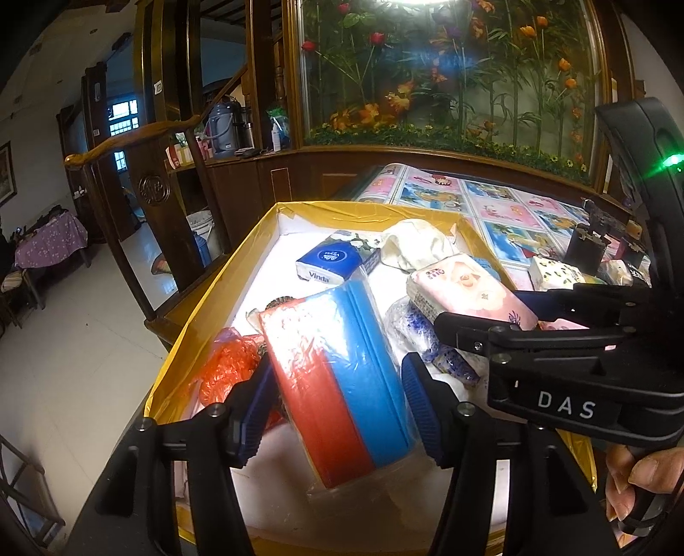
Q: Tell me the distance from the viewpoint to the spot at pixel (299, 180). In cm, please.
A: around 145.4 centimeters
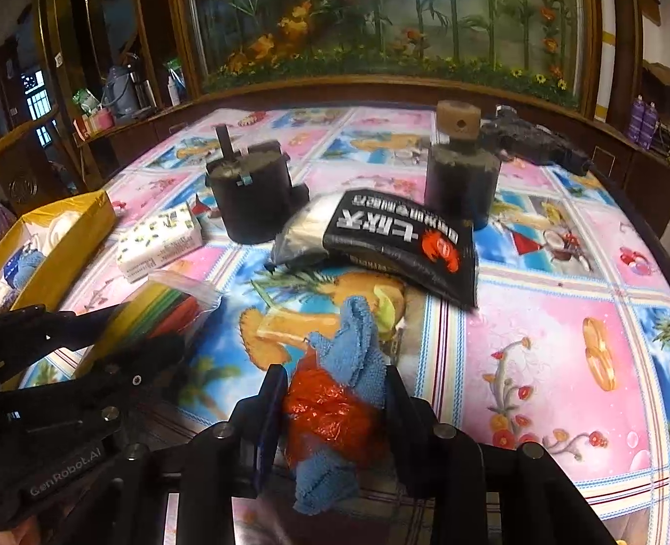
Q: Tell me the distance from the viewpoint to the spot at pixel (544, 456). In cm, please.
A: around 5.6 centimeters
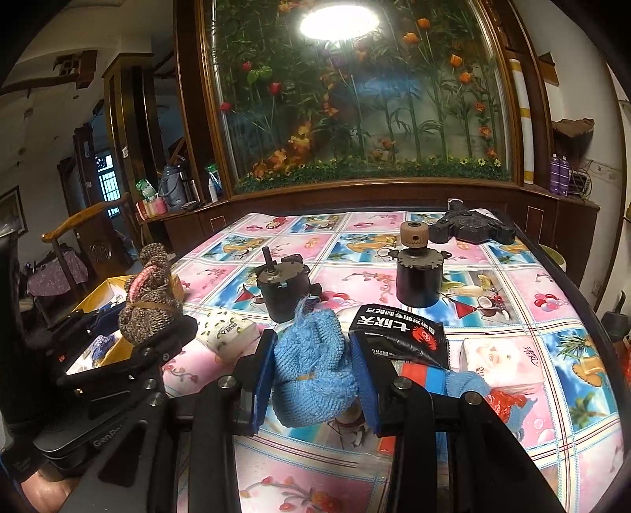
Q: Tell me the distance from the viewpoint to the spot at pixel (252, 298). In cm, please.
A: around 35.2 centimeters
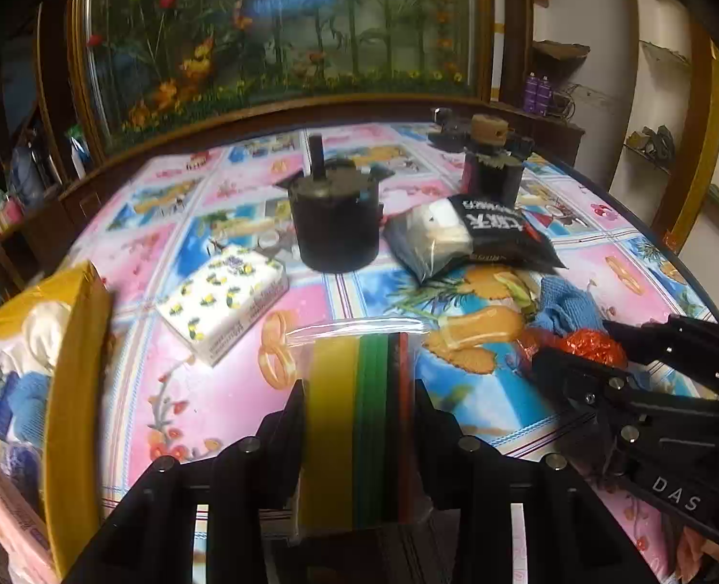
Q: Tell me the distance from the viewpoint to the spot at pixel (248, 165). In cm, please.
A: around 38.8 centimeters
